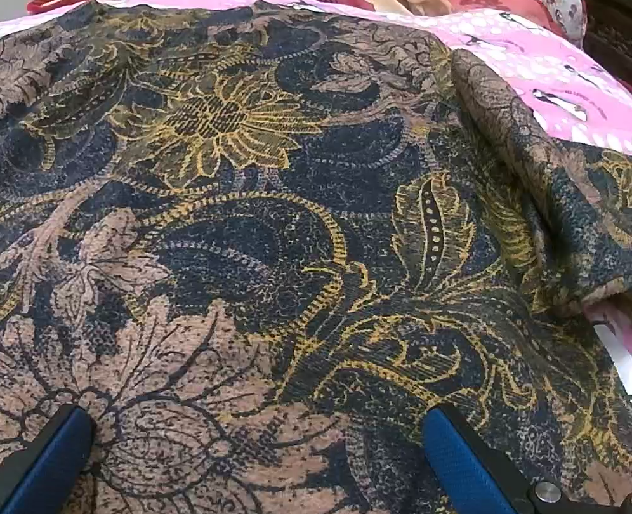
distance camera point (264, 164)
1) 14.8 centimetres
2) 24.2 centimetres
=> 1) 14.8 centimetres
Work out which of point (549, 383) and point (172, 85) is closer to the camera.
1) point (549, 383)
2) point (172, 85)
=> 1) point (549, 383)
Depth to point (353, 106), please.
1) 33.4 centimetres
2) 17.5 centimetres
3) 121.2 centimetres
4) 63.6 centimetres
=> 2) 17.5 centimetres
